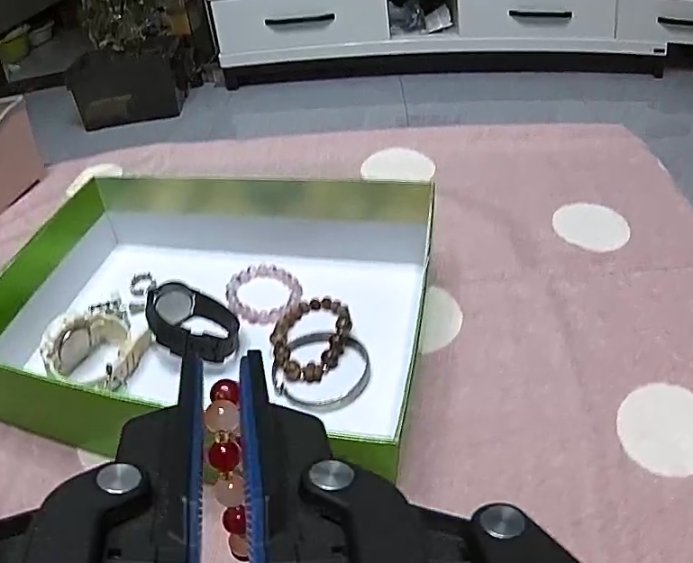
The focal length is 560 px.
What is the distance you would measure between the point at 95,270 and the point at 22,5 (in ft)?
10.764

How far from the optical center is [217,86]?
1.937 metres

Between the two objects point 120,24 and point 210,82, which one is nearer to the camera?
point 120,24

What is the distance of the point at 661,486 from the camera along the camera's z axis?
0.861ft

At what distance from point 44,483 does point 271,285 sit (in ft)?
0.702

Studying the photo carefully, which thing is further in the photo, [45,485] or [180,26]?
[180,26]

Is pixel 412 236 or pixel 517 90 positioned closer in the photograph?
pixel 412 236

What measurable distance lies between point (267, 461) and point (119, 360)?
0.285 m

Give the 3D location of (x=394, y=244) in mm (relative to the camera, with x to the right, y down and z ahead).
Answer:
(35, -27, 407)

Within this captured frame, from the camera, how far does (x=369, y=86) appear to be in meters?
1.810

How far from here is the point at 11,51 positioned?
8.510 feet

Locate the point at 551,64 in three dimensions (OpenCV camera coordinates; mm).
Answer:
(770, -744, 1802)

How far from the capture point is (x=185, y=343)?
333mm

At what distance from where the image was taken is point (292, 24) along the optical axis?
1710 millimetres

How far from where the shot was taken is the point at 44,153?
64.92 inches

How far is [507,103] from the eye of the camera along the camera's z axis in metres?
1.660

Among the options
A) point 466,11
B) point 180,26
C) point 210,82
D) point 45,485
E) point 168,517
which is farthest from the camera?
point 210,82

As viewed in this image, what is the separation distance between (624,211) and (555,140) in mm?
129

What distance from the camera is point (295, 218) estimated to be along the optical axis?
0.408m

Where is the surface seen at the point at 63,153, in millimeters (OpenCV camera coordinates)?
(-930, -421, 1636)

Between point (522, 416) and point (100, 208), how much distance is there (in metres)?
0.360

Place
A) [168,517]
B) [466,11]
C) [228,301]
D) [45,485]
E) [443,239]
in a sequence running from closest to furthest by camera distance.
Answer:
[168,517], [45,485], [228,301], [443,239], [466,11]

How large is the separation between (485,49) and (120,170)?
154.8 cm
